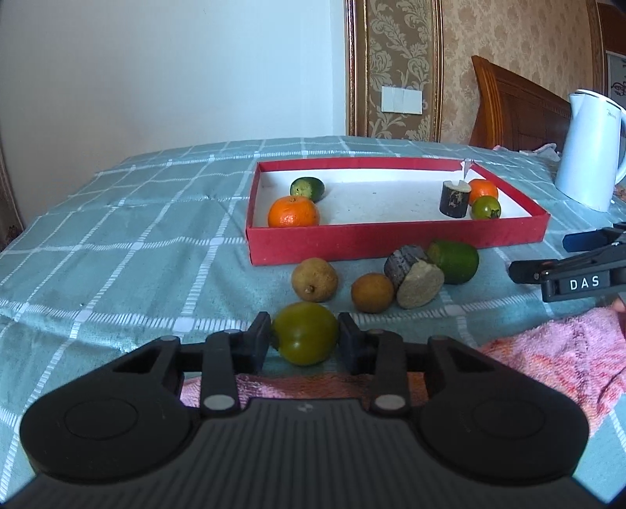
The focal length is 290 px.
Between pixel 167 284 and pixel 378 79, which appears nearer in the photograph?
pixel 167 284

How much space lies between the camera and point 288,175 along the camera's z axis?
37.1cm

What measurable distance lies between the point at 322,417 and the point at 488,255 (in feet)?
0.80

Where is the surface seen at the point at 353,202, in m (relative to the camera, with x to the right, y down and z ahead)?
(0.054, -0.051, 0.323)

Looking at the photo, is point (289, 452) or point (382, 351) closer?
point (289, 452)

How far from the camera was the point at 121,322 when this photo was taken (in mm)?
167

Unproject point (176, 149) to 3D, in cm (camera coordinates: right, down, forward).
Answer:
(-32.2, -24.5, 65.0)

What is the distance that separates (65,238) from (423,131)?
1.08 m

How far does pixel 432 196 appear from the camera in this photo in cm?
34.4

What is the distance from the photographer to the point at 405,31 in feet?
2.44

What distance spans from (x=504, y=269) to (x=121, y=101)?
0.99 metres

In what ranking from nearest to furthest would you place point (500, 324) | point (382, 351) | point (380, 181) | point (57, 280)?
point (382, 351) < point (500, 324) < point (57, 280) < point (380, 181)

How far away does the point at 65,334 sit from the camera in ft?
0.50

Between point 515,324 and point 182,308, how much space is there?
0.760 ft

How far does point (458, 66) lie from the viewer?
2.985 ft

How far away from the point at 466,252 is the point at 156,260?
0.25 meters

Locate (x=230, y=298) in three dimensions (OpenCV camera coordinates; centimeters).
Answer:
(-5.2, 3.5, 19.4)

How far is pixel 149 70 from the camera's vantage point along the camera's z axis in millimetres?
666

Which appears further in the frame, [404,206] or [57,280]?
[404,206]

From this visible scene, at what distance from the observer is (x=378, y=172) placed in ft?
1.25

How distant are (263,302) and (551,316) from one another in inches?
8.70

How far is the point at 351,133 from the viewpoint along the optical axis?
0.87 metres

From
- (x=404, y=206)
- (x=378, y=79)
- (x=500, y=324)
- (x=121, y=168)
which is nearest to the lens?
(x=500, y=324)
